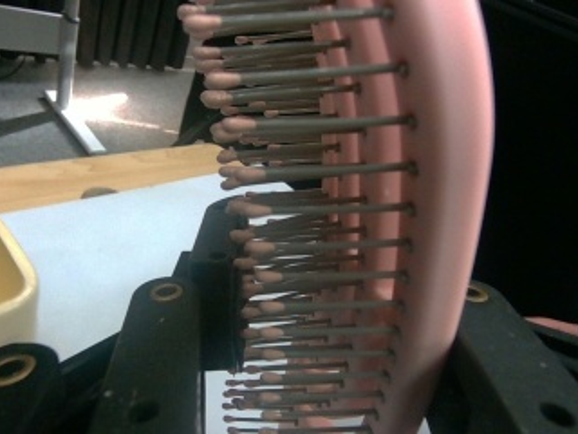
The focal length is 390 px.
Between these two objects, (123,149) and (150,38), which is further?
(150,38)

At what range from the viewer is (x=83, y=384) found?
0.06m

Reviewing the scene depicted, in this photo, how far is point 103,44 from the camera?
1934 millimetres

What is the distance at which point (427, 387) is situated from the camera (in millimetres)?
72

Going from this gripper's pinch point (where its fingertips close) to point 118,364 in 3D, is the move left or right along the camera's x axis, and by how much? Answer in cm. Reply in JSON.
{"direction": "left", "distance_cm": 2.5}

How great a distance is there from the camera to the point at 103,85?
188.3cm

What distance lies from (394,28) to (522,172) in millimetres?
1034

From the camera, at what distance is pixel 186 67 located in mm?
2449

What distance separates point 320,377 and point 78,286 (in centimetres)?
29.3

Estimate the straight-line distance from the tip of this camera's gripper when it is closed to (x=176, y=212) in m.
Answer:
0.34

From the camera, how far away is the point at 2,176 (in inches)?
15.44

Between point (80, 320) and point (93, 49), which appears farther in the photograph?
point (93, 49)

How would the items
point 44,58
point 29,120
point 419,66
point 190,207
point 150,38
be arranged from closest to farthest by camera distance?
point 419,66
point 190,207
point 29,120
point 44,58
point 150,38

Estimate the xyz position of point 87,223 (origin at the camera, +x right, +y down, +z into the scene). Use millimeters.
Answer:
(-195, 6, 364)

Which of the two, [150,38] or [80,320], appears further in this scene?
[150,38]

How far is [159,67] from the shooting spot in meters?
2.24

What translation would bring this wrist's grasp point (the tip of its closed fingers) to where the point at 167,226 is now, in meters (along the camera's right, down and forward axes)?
(-0.130, 0.003, 0.294)

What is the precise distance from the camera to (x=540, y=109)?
35.41 inches

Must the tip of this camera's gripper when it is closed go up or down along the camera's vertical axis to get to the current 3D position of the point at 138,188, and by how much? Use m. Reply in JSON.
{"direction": "up", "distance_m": 0.040}

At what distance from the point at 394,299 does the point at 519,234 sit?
1.05 metres

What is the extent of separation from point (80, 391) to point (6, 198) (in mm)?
401

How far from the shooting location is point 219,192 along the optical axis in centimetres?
50.0

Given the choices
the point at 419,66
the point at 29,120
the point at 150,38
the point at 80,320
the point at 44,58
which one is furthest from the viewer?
the point at 150,38

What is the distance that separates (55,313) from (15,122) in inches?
58.69

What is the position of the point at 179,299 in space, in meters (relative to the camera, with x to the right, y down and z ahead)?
(-0.020, 0.015, 0.071)

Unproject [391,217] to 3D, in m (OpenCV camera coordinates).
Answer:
(0.016, 0.000, 0.064)

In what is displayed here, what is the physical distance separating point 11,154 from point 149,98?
83.2 centimetres
